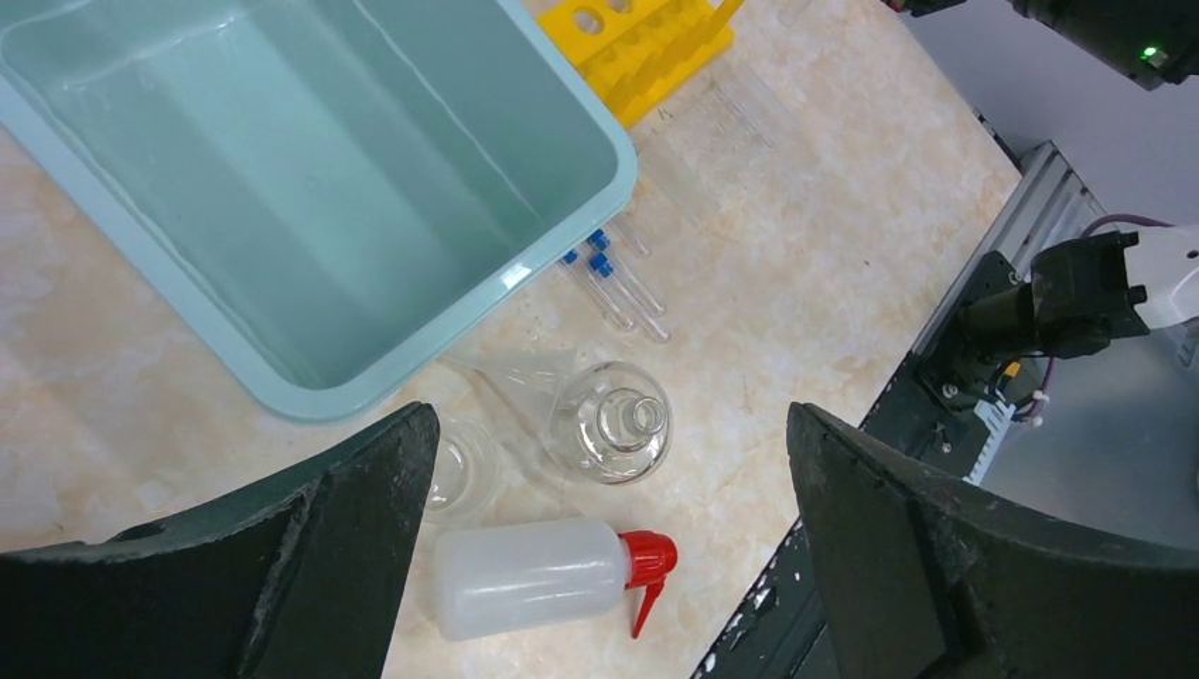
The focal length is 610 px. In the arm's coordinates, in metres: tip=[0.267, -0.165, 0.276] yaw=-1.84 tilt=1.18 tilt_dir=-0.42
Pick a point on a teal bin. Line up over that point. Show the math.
Teal bin: at (338, 161)
Where the gripper would land: (470, 480)
Offset right in the picture ≈ -0.102 m
Offset up in the picture ≈ 0.201 m
Picture right, in the arm's axes = (cos(yaw), sin(yaw)) = (cos(-1.84), sin(-1.84)) = (-0.266, -0.964)
Picture up, in the arm's axes = (-sin(yaw), cos(yaw)) = (0.964, -0.266)
Move = offset right × picture right + offset up × picture up = -0.102 × (-0.266, -0.964) + 0.201 × (0.964, -0.266) = (0.221, 0.045) m
New position = tip + move = (0.267, -0.165) + (0.221, 0.045) = (0.488, -0.120) m
Distance to move = √(0.221² + 0.045²) = 0.226 m
Already lined up (within 0.02 m)? 0.226 ≥ 0.02, so no
